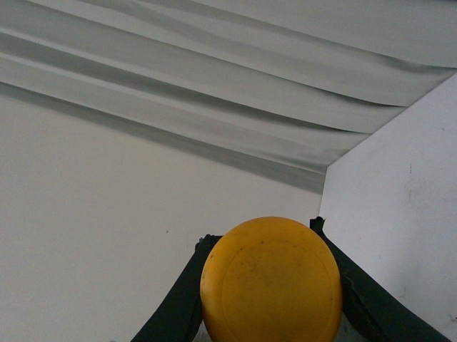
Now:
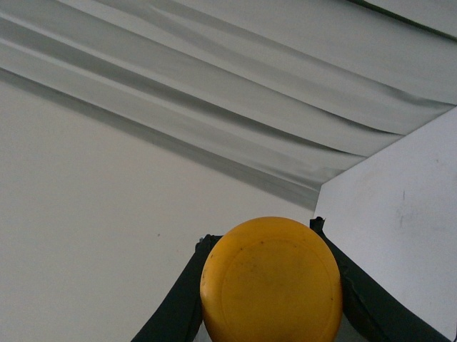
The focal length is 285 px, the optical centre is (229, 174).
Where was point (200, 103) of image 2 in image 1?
[195, 95]
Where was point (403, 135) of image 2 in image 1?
[406, 107]
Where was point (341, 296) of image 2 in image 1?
on the gripper
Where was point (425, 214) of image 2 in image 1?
[435, 185]
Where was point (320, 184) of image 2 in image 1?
[325, 166]
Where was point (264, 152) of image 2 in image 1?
[266, 139]
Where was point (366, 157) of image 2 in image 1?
[370, 133]
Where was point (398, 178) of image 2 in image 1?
[404, 152]
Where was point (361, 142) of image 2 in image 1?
[363, 119]
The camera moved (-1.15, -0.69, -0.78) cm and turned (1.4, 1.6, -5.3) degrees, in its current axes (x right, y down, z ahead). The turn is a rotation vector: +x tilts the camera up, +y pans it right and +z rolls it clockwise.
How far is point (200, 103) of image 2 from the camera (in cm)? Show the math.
In image 1: (195, 95)
Lens distortion: small
Corrected for the turn = (195, 95) rotated by (-1.4, -1.6, 5.3) degrees = (194, 99)
Shift in x = 194 - 200 = -6 px, too small to triangulate
Depth by eye: about 64.9 cm
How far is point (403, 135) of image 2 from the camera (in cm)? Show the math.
In image 1: (406, 107)
Lens distortion: small
Corrected for the turn = (406, 107) rotated by (-1.4, -1.6, 5.3) degrees = (399, 131)
Shift in x = 399 - 403 = -4 px, too small to triangulate
Depth by eye: about 57.7 cm
